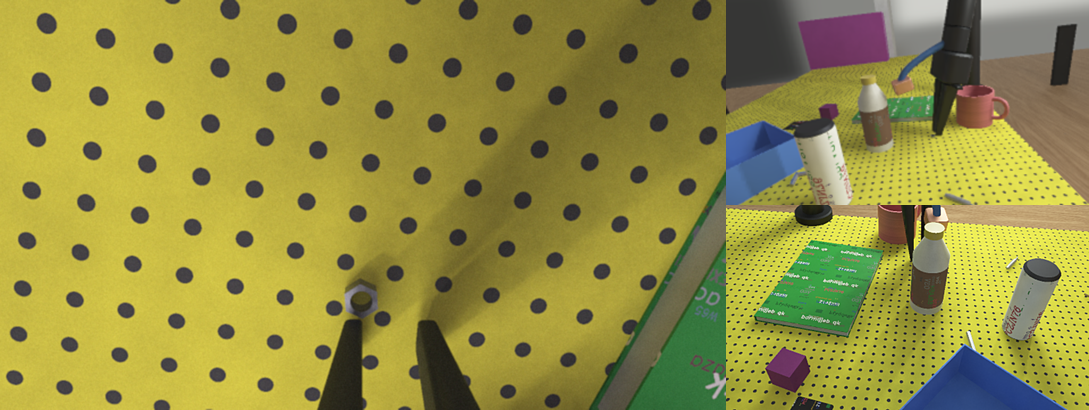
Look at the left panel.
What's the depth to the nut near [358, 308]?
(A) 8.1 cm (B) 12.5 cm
B
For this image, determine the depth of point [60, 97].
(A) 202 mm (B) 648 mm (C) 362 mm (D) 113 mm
D
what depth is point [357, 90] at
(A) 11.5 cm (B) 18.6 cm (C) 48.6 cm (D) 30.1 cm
A
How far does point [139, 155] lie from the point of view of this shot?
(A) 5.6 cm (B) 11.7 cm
B
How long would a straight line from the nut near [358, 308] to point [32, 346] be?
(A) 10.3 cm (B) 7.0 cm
A
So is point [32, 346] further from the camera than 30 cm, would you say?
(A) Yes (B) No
B
